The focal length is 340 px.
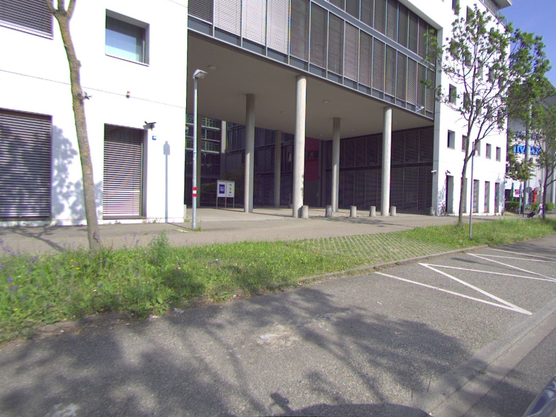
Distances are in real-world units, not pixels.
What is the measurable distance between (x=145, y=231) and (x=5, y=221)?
12.2 feet

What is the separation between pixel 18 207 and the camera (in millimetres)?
9951

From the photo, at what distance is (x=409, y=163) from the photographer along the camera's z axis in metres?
29.1

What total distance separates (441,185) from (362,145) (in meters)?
9.43

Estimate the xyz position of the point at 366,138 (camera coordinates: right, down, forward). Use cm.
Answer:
(845, -639, 3249)

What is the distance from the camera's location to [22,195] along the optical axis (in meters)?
9.95

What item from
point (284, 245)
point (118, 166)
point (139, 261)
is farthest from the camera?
point (118, 166)

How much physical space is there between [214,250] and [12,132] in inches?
284

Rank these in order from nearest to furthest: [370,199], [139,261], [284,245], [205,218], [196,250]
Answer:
[139,261], [196,250], [284,245], [205,218], [370,199]

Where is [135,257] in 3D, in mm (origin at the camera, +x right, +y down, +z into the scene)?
(-2343, 776, 5768)

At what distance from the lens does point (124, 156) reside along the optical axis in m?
14.5

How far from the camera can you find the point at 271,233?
10.4 m

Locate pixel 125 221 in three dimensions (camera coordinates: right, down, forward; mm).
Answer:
(-4996, 411, 11547)

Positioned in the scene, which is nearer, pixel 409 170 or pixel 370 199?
pixel 409 170

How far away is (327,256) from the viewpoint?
679 cm

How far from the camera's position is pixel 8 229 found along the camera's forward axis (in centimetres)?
912

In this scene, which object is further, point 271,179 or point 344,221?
point 271,179

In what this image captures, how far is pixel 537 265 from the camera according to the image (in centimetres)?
830

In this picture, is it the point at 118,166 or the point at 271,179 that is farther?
the point at 271,179

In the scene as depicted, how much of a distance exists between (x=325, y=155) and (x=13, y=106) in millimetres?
29756

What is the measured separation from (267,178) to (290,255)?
124 feet

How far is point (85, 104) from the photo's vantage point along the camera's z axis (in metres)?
4.96

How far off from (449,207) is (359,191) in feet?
27.6
